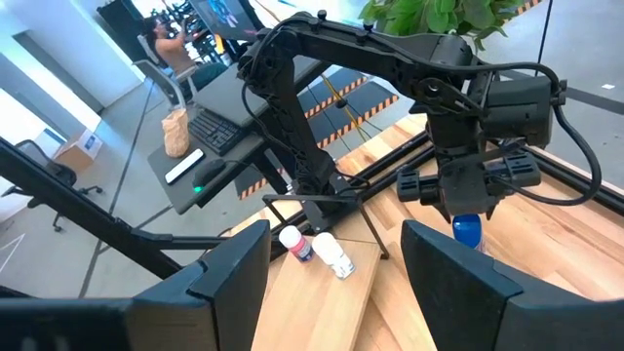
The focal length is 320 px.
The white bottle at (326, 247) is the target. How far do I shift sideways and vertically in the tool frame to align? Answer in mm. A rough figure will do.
Right by 15 mm and down by 236 mm.
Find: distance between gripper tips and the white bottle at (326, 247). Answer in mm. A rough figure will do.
425 mm.
